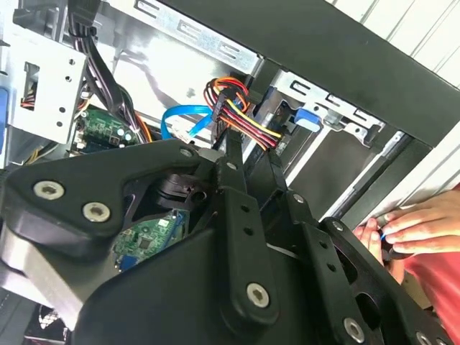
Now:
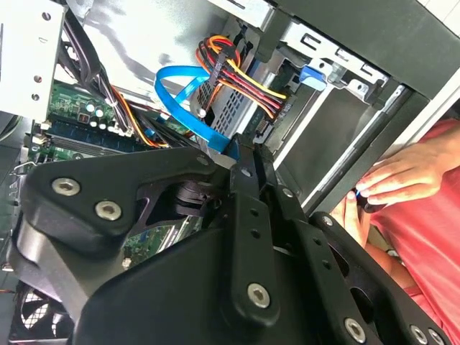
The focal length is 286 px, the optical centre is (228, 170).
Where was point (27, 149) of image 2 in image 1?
hidden
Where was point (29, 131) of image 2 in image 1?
[69, 149]
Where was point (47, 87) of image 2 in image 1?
[69, 116]
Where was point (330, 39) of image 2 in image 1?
[319, 86]
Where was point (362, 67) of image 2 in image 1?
[355, 113]
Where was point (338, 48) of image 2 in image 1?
[328, 94]
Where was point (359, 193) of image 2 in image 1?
[383, 237]
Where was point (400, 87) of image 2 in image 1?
[399, 133]
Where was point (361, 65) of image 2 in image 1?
[353, 110]
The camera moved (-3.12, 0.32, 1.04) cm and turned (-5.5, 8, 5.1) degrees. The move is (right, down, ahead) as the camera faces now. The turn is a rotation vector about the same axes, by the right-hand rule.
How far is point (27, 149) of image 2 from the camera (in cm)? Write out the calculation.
In image 1: hidden, so can't triangulate
Depth by eye ~ 31.9 cm
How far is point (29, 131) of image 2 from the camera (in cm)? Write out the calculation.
In image 1: (69, 149)
Lens distortion: small
Corrected for the turn = (69, 149) rotated by (5.5, -8, -5.1) degrees = (7, 135)
Shift in x = 7 - 29 = -22 px
Pixels from centre = 7 - 228 = -221 px
Depth = (focal length * move right - pixels from centre * move ahead) / shift = (286 * (-3.12) - (-221) * 1.04) / (-22) = (-892.32 - (-229.84)) / (-22) = -662.48 / (-22) = 30.1 cm
